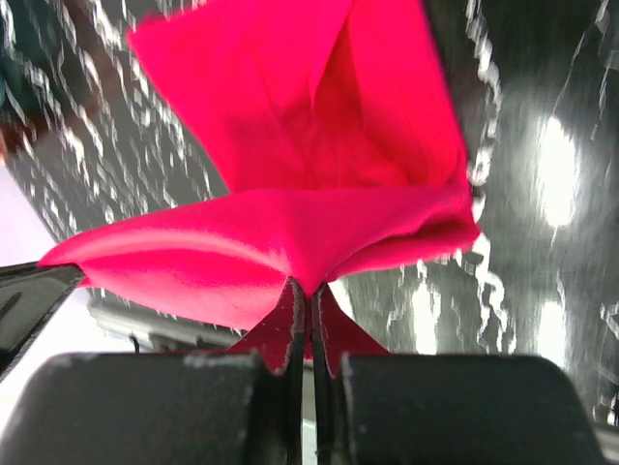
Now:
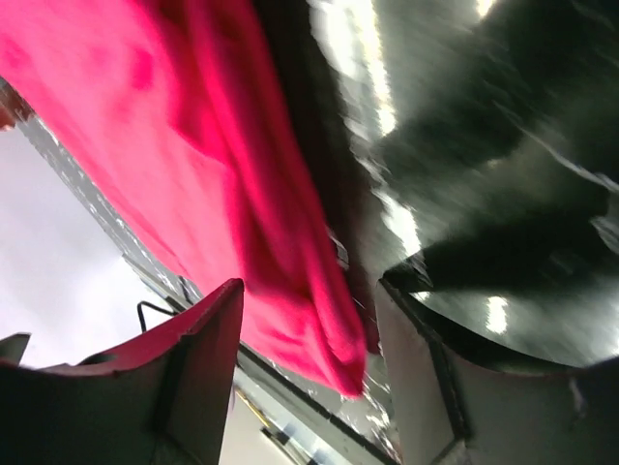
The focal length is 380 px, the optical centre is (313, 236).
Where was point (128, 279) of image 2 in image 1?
[92, 335]
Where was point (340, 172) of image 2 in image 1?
[448, 44]
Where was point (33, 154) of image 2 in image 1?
[11, 196]
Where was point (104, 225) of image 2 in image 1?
hidden
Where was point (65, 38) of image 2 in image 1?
out of view
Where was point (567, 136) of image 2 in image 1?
out of view
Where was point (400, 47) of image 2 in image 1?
out of view
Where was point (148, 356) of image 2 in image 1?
on the gripper
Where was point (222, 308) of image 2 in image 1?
on the gripper
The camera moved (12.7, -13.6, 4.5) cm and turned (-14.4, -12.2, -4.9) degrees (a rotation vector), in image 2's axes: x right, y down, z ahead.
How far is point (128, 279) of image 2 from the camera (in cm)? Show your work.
In image 1: (92, 335)
Lens distortion: small
With the camera's turn undone = (92, 335) rotated by (14.4, 12.2, 4.9) degrees = (191, 219)
Parallax in x = 191 - 128 = 63 px
Pixels from centre = 191 - 313 = -122 px
Depth = (focal length * move right - pixels from centre * move ahead) / parallax = (380 * 12.7 - (-122) * 4.5) / 63 = (4826 - (-549)) / 63 = 5375 / 63 = 85.3 cm
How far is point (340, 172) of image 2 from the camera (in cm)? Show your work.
In image 1: (448, 44)
Lens distortion: small
With the camera's turn undone = (448, 44) rotated by (14.4, 12.2, 4.9) degrees = (616, -113)
Parallax in y = -113 - 172 = -285 px
Pixels from centre = -113 - 236 = -349 px
Depth = (focal length * move down - pixels from centre * move ahead) / parallax = (380 * (-13.6) - (-349) * 4.5) / (-285) = (-5168 - (-1570.5)) / (-285) = -3597.5 / (-285) = 12.6 cm
